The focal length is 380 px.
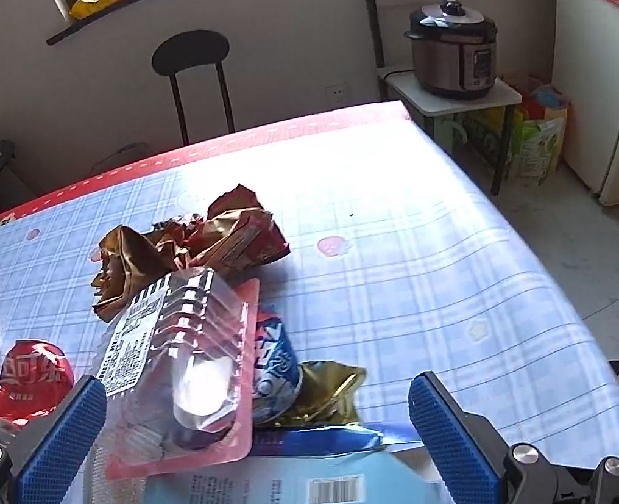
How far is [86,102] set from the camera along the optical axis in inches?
42.71

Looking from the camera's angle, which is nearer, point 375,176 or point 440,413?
point 440,413

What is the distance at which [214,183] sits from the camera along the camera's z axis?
439mm

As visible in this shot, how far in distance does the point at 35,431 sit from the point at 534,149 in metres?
1.580

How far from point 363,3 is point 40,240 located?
1227 mm

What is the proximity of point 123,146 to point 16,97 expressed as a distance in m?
0.483

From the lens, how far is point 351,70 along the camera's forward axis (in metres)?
1.285

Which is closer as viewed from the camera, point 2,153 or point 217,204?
point 217,204

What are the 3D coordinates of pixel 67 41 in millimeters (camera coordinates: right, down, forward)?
(-765, -718, 906)

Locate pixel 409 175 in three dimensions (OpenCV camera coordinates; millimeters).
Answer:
(106, -80, 380)

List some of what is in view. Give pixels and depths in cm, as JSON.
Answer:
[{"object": "rice cooker", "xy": [454, 50], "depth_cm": 90.1}, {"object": "black stool", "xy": [191, 52], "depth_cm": 93.0}]

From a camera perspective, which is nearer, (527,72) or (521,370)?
(521,370)

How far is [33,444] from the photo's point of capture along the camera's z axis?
0.062 meters

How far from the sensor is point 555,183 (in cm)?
134.2

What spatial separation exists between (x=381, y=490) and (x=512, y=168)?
1.488 m

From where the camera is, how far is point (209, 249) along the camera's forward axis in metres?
0.276

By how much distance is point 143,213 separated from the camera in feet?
1.407

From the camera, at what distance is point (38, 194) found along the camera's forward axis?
126.5 centimetres
